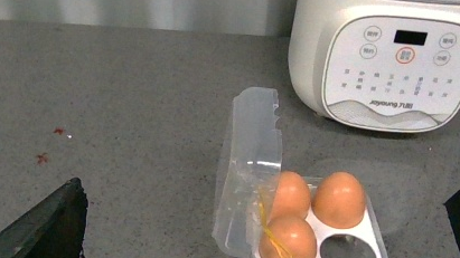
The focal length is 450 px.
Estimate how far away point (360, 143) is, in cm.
50.3
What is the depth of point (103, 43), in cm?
70.3
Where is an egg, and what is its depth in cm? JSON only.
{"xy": [338, 201], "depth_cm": 35.1}
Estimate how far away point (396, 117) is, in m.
0.478
